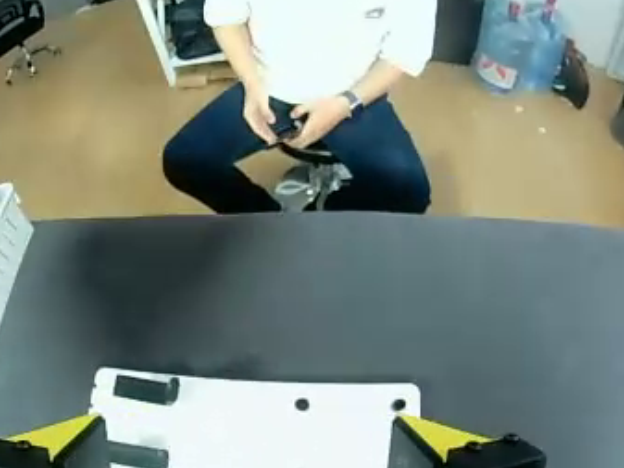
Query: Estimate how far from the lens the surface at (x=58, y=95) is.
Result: roughly 2.012 meters
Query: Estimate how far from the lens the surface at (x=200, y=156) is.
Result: roughly 0.918 meters
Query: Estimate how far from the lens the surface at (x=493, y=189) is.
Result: roughly 1.397 meters
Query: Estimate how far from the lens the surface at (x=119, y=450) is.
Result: roughly 0.258 meters
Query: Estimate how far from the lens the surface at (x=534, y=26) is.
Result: roughly 1.459 meters
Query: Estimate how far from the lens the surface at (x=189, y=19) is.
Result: roughly 1.615 meters
